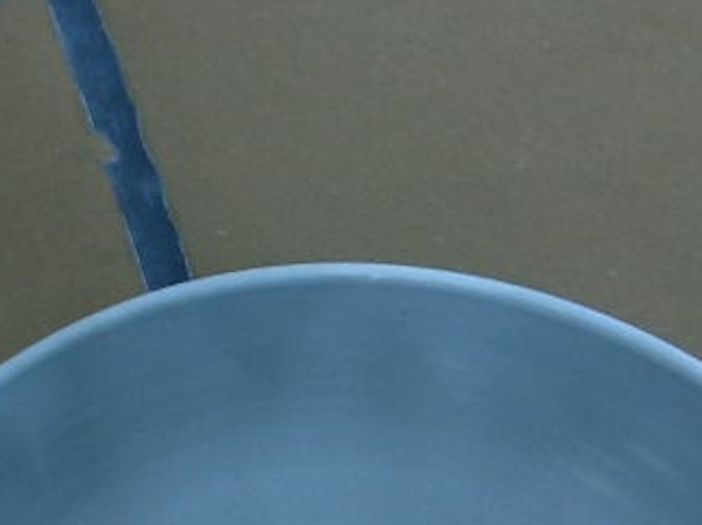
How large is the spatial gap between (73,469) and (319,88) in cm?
8.5

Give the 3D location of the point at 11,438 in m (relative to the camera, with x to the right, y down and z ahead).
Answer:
(-0.057, 0.030, 0.164)

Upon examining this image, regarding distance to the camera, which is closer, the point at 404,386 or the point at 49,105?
the point at 404,386

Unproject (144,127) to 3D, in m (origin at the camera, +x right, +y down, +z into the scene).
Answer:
(-0.040, -0.027, 0.197)

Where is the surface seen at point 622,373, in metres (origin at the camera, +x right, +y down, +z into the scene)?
(0.041, 0.017, 0.159)

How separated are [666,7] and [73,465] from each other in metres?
0.14

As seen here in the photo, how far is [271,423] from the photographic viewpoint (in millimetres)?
174

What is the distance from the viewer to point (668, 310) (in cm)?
18.3

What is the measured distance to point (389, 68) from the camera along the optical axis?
197 mm

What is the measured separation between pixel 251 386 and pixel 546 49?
0.274 ft

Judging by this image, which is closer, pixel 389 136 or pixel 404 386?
pixel 404 386

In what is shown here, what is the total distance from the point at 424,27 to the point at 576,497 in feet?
0.30

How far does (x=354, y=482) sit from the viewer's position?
0.568 feet

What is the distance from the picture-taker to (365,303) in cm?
16.3

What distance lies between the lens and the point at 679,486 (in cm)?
16.5

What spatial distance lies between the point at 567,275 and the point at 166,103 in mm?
82

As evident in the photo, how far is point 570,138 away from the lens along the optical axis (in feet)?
0.63

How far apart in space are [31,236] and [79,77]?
0.110ft

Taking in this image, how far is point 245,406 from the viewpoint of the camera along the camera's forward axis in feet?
0.57

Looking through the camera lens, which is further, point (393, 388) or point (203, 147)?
point (203, 147)

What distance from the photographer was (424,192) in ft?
0.63
